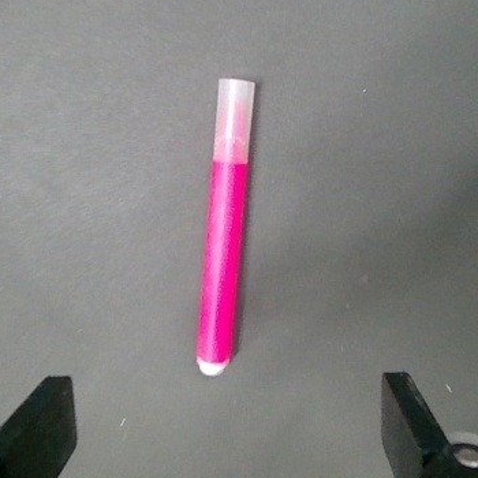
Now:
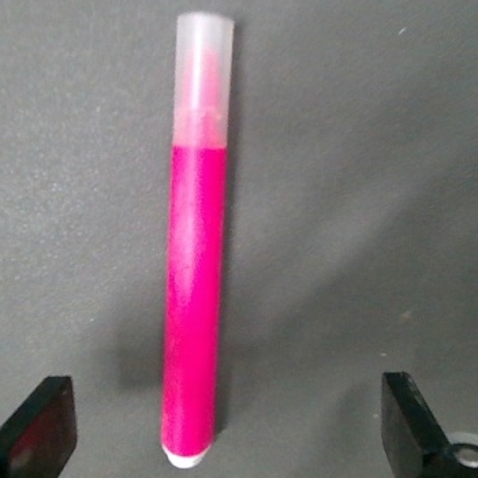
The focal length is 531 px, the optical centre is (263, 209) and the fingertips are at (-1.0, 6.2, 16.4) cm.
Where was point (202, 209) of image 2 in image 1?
[232, 202]
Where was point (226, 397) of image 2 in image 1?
[241, 329]
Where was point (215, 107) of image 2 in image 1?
[241, 137]
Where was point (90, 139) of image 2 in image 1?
[158, 154]
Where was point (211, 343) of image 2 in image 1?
[232, 290]
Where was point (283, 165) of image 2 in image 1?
[285, 176]
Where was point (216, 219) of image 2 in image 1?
[240, 209]
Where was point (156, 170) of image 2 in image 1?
[200, 175]
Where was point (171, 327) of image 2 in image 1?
[207, 278]
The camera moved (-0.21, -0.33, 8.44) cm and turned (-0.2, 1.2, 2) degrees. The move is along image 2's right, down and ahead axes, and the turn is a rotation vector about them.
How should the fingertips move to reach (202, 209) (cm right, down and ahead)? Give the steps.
In image 1: (232, 202)
Lens distortion: small, but there's too little parallax to triangulate reliably
Estimated depth ≈ 15.6 cm
Right of the camera = (x - centre x) * depth / focal length = (202 - 263) * 15.6 / 531 = -1.8 cm
Down from the camera = (y - centre y) * depth / focal length = (209 - 209) * 15.6 / 531 = 0.0 cm
Offset = (right, down, depth) - fingertips = (-1.8, 0.0, 15.6) - (-1.0, 6.2, 16.4) = (-0.8, -6.2, -0.8) cm
Is that point where the fingertips would close? no
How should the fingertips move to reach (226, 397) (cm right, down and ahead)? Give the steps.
In image 1: (241, 329)
Lens distortion: small
Corrected for the turn = (241, 329) rotated by (0.2, -1.2, -2) degrees = (234, 328)
Parallax in y = 328 - 397 = -69 px
Pixels from centre = 328 - 209 = 119 px
Depth = (focal length * move down - pixels from centre * move ahead) / parallax = (531 * (-0.33) - 119 * 8.44) / (-69) = (-175.23 - 1004.36) / (-69) = -1179.59 / (-69) = 17.1 cm
Right of the camera = (x - centre x) * depth / focal length = (226 - 263) * 17.1 / 531 = -1.2 cm
Down from the camera = (y - centre y) * depth / focal length = (397 - 209) * 17.1 / 531 = 6.1 cm
Offset = (right, down, depth) - fingertips = (-1.2, 6.1, 17.1) - (-1.0, 6.2, 16.4) = (-0.2, -0.1, 0.7) cm
Is that point where the fingertips would close? maybe
